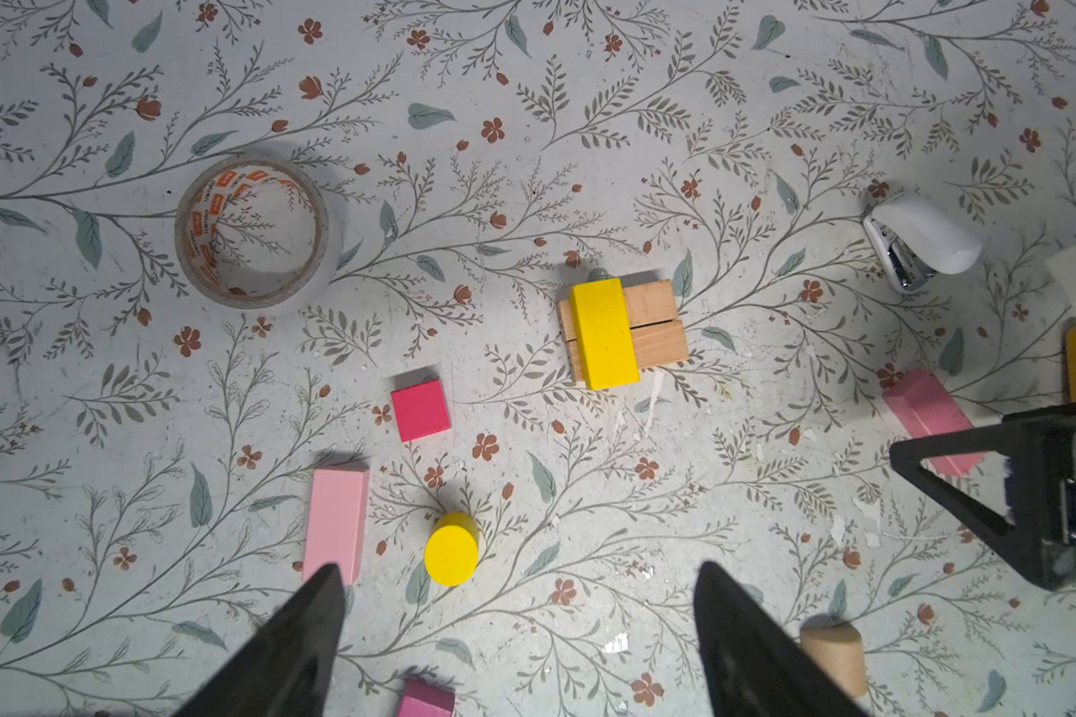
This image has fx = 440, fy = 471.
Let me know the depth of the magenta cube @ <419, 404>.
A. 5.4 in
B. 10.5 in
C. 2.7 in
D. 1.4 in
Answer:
B
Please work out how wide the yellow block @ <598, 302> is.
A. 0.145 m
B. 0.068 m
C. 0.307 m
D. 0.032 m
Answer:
D
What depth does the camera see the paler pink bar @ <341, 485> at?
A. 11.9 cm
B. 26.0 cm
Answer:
B
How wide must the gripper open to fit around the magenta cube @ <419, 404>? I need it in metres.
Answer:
0.031 m
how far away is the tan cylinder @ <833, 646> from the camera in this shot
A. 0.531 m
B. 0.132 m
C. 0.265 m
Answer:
C
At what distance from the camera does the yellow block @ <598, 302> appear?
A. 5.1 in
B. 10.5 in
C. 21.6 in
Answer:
B
